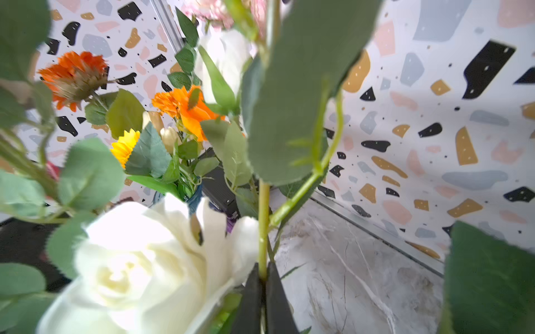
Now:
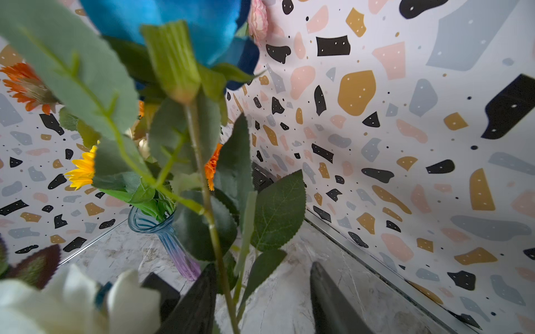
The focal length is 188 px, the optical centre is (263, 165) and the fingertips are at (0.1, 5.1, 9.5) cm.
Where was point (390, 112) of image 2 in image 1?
[384, 86]
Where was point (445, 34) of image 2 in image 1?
[427, 10]
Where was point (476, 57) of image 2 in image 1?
[453, 28]
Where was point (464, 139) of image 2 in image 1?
[448, 102]
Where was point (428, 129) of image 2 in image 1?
[418, 97]
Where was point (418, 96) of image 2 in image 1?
[407, 69]
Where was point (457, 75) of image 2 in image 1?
[439, 46]
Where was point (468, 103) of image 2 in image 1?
[450, 70]
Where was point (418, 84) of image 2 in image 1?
[406, 58]
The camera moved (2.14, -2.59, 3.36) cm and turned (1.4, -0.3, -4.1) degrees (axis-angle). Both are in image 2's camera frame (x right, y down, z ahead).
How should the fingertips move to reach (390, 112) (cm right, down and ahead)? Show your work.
Match in image 1: (384, 86)
Lens distortion: small, but non-square pixels can throw off triangulation
Depth by eye ≈ 25.6 cm
Right of the camera ≈ 17.3 cm
Down from the camera ≈ -6.8 cm
Offset = (right, down, depth) − fingertips = (17.3, -6.8, 25.6) − (0.1, 5.1, 9.5) = (17.2, -11.9, 16.1) cm
Between the fingers? no
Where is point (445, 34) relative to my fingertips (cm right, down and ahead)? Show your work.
Match in image 1: (427, 10)
Lens distortion: small
Corrected for the turn = (427, 10) rotated by (-1.4, 0.3, 4.1) degrees = (436, 29)
Parallax in x = 436 − 445 = -9 px, too small to triangulate
Depth by eye ≈ 18.3 cm
Right of the camera ≈ 17.9 cm
Down from the camera ≈ -12.0 cm
Offset = (right, down, depth) − fingertips = (17.9, -12.0, 18.3) − (0.1, 5.1, 9.5) = (17.8, -17.1, 8.8) cm
Between the fingers? no
